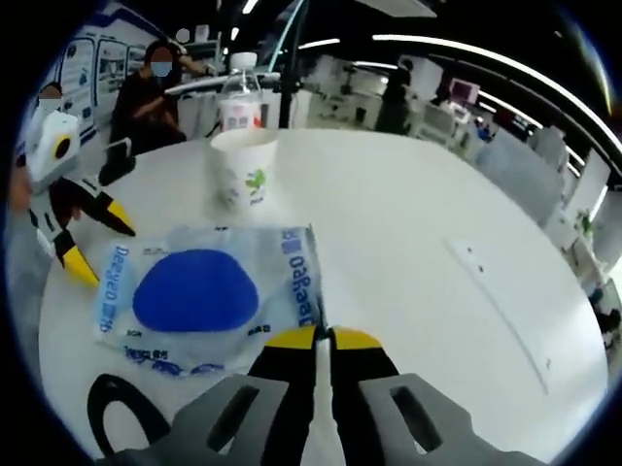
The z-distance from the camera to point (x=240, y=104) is 19.4 centimeters.
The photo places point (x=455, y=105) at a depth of 215.6 centimeters.
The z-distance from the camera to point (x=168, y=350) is 9.9 centimeters.
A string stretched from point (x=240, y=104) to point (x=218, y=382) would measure 27.2 centimeters.
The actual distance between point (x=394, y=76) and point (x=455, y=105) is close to 108.3 centimeters.
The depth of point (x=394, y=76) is 242.6 centimeters.
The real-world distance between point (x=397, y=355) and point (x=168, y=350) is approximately 17.0 centimeters.
